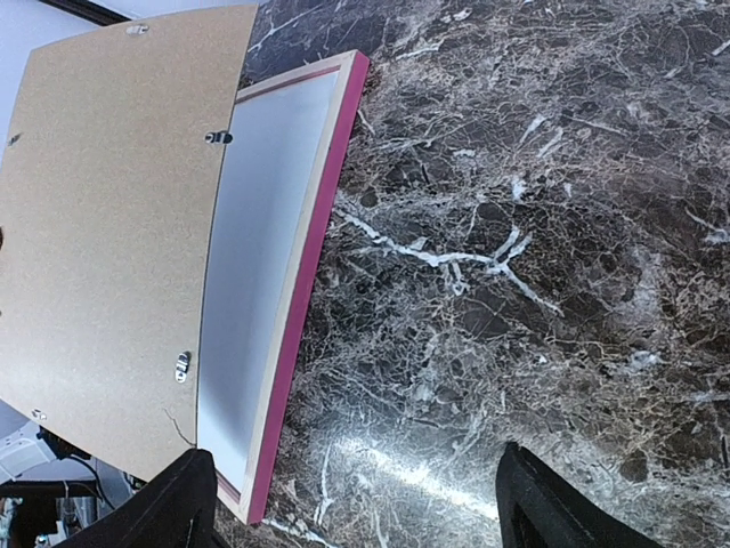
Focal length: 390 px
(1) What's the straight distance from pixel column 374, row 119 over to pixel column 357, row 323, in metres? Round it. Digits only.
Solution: 0.16
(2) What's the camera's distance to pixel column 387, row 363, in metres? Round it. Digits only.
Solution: 0.25
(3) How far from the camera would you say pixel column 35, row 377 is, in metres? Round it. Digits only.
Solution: 0.29
